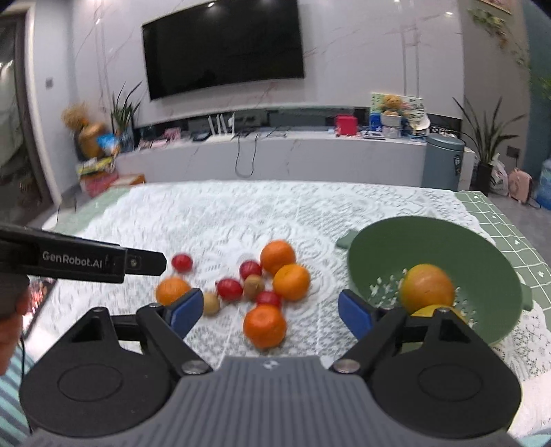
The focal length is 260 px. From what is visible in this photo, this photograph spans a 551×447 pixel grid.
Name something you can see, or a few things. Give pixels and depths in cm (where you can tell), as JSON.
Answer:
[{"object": "green bowl", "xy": [375, 248], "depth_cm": 28.4}, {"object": "TV", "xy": [224, 45], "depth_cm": 139.9}, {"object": "green checked cloth", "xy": [506, 227]}, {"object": "long counter", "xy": [276, 155], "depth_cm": 161.4}, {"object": "apple", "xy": [427, 287], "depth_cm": 22.3}]

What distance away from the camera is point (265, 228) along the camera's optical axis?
446 millimetres

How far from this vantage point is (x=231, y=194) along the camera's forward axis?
590 millimetres

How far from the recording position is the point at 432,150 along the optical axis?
1222 millimetres

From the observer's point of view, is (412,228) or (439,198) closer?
(412,228)

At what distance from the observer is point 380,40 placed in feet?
4.146

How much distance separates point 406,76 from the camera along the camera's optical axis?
4.458ft

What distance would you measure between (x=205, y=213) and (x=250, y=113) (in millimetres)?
1478

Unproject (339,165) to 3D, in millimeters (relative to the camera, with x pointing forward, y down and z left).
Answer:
(1567, -418, -432)

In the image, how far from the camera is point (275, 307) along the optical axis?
272 mm

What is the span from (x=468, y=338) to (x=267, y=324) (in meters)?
0.193

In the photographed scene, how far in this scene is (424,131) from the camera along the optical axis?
4.690ft

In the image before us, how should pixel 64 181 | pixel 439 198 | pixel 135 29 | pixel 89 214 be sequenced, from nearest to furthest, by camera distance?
pixel 439 198, pixel 89 214, pixel 135 29, pixel 64 181

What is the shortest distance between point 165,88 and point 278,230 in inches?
71.48

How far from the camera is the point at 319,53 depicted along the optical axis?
1408mm

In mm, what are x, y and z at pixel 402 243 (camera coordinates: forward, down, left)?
(291, 14, -162)

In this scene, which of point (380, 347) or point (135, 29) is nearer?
point (380, 347)

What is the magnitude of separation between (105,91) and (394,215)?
253.8 cm
